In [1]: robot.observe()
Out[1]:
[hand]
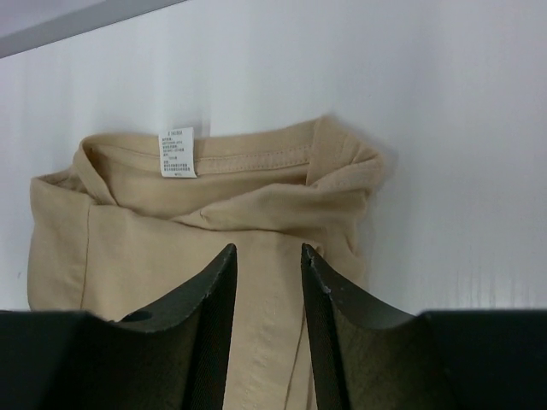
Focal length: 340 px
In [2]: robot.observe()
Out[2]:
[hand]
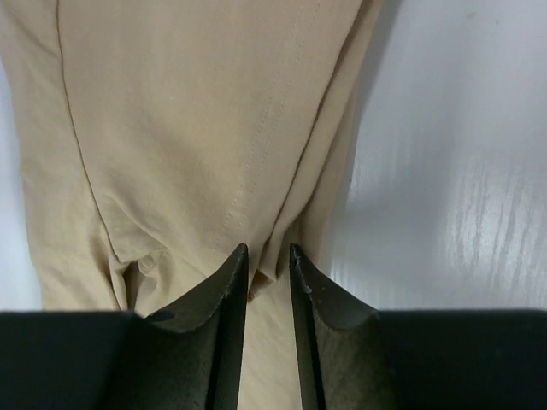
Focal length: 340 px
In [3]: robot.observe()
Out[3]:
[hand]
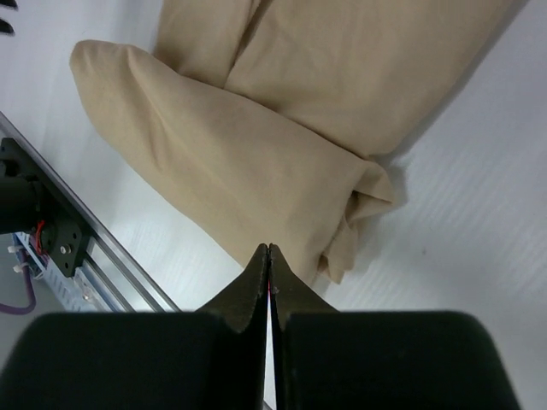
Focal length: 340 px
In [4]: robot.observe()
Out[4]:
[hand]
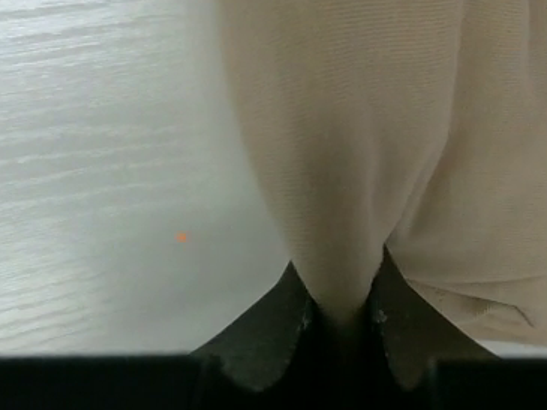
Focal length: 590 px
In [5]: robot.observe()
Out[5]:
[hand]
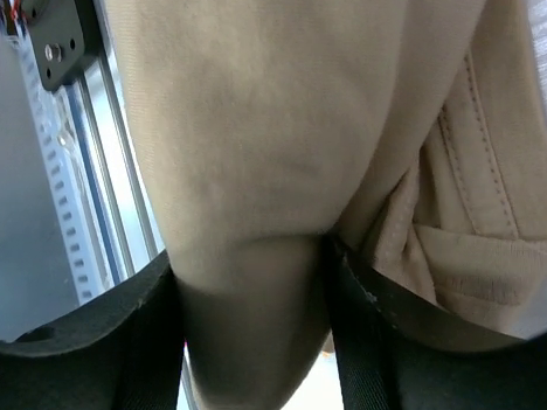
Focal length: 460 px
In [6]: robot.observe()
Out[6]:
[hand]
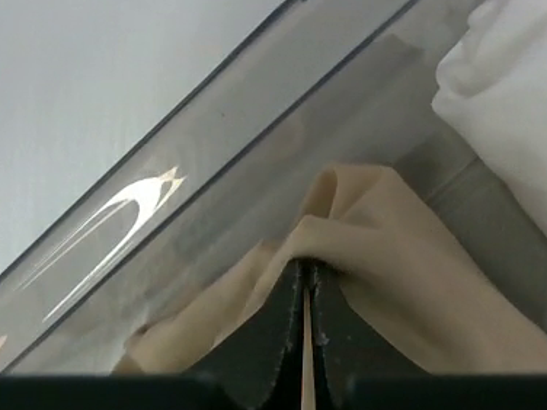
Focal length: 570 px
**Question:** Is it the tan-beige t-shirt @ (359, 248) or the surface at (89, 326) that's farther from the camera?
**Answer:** surface at (89, 326)

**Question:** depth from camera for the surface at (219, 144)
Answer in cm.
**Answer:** 20.8

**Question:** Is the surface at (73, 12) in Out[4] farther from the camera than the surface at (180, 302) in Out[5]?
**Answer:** yes

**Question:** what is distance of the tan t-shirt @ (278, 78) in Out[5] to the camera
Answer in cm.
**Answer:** 9.2

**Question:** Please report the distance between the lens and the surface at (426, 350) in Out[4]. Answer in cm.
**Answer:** 8.1

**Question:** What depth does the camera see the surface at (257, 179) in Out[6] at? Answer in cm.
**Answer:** 20.5

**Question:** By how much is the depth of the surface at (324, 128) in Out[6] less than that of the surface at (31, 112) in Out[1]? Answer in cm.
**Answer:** 12.1

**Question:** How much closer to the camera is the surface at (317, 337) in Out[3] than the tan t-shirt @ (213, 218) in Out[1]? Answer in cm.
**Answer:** 18.4

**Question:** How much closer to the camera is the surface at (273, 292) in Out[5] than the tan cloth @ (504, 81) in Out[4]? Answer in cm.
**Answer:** 4.5

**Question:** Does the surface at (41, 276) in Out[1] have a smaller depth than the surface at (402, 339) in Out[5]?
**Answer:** no

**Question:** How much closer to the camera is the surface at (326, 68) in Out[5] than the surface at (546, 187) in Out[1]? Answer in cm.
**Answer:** 5.8

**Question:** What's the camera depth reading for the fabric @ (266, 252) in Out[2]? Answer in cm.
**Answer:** 15.3

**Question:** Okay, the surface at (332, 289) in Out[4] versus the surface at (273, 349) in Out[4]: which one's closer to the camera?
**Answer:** surface at (273, 349) in Out[4]

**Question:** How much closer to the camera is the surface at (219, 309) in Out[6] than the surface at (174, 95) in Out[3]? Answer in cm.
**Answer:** 2.9

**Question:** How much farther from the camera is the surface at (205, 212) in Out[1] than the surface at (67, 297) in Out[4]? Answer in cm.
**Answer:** 6.0

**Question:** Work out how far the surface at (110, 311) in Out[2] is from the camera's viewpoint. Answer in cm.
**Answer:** 3.6

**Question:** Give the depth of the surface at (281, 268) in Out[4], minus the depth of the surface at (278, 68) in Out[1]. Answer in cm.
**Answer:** -4.1

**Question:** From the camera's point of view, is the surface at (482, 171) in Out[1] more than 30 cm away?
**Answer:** no

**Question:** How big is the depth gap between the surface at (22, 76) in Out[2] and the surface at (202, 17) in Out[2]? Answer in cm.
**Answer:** 5.6

